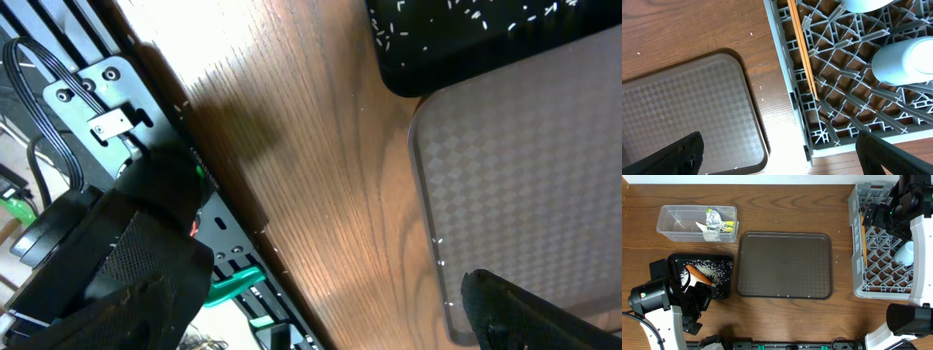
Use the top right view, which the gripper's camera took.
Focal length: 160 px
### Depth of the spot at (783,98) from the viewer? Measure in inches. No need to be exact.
14 in.

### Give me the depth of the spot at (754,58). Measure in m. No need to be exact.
0.36 m.

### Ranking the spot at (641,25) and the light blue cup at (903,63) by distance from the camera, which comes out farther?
The spot at (641,25).

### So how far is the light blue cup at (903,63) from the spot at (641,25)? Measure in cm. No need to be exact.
53 cm.

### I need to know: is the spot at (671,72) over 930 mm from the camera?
No.

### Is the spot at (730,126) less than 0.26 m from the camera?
No.

